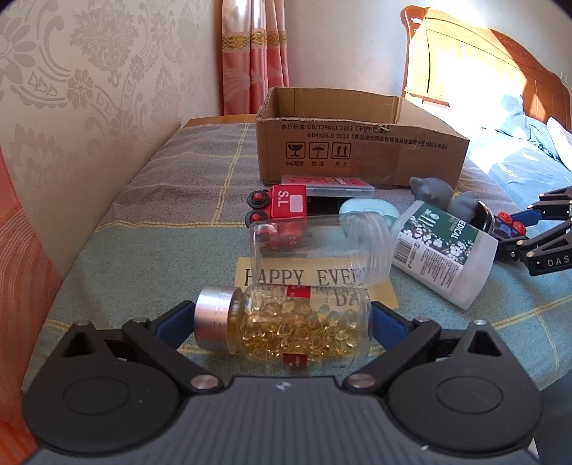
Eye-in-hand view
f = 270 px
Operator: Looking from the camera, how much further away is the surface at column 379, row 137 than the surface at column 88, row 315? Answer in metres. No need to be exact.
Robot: 0.09
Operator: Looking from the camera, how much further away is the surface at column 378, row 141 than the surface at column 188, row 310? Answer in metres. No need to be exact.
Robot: 0.13
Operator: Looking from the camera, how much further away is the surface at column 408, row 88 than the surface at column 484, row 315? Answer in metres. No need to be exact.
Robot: 0.99
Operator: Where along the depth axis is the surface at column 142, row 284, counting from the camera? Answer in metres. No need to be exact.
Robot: 0.19
